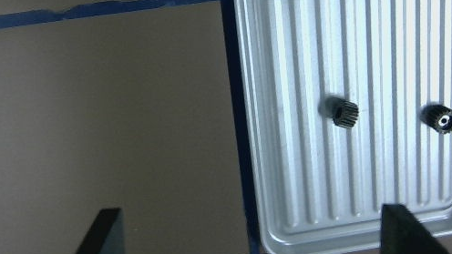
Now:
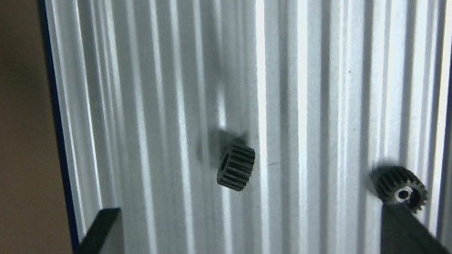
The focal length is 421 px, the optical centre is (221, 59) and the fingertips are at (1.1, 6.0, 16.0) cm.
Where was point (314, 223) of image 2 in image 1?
[390, 145]
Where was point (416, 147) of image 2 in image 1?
[449, 91]
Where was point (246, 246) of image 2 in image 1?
[348, 163]
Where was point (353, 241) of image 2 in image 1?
[413, 154]
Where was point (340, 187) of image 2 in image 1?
[404, 121]
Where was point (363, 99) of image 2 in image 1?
[416, 66]
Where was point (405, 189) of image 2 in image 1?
[445, 117]
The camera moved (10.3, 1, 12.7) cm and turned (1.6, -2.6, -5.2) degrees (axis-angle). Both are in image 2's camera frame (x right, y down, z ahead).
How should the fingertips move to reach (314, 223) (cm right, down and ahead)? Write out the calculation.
Same point in image 1: (390, 145)
Lens distortion: small
Corrected for the turn = (390, 145) rotated by (-1.6, 2.6, 5.2) degrees = (404, 175)
Shift in x = 404 - 314 = 90 px
Pixels from centre = 404 - 221 = 183 px
Depth = (focal length · move right - pixels from centre · move ahead) / shift = (421 · 10.3 - 183 · 12.7) / 90 = (4336.3 - 2324.1) / 90 = 2012.2 / 90 = 22.4 cm
Right of the camera = (x - centre x) · depth / focal length = (314 - 221) · 22.4 / 421 = 4.9 cm
Down from the camera = (y - centre y) · depth / focal length = (223 - 59) · 22.4 / 421 = 8.7 cm
Offset = (right, down, depth) - fingertips = (4.9, 8.7, 22.4) - (1.1, 6.0, 16.0) = (3.8, 2.7, 6.4) cm
Is that point where the fingertips would close? no
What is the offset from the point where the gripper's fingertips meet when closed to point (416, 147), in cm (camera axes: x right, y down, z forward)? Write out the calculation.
Same point in image 1: (449, 91)
Lens distortion: small
Corrected for the turn = (449, 91) rotated by (-1.6, 2.6, 5.2) degrees = (471, 126)
Shift in x = 471 - 416 = 55 px
Pixels from centre = 471 - 221 = 250 px
Depth = (focal length · move right - pixels from centre · move ahead) / shift = (421 · 10.3 - 250 · 12.7) / 55 = (4336.3 - 3175) / 55 = 1161.3 / 55 = 21.1 cm
Right of the camera = (x - centre x) · depth / focal length = (416 - 221) · 21.1 / 421 = 9.8 cm
Down from the camera = (y - centre y) · depth / focal length = (147 - 59) · 21.1 / 421 = 4.4 cm
Offset = (right, down, depth) - fingertips = (9.8, 4.4, 21.1) - (1.1, 6.0, 16.0) = (8.7, -1.6, 5.1) cm
Is that point where the fingertips would close? no
